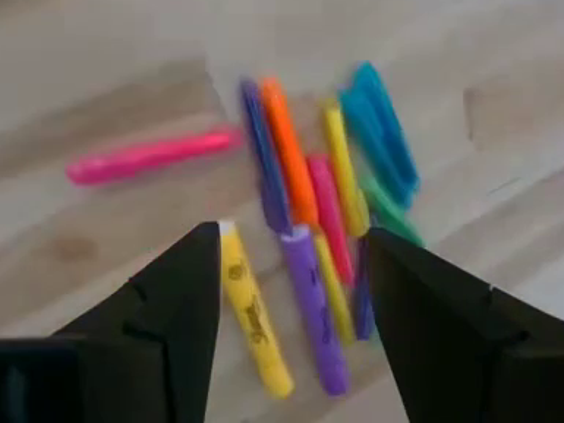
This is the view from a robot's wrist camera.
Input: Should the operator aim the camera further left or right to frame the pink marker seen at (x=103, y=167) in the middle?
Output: left
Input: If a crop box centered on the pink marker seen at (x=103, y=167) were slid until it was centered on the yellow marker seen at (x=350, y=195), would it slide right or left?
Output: right
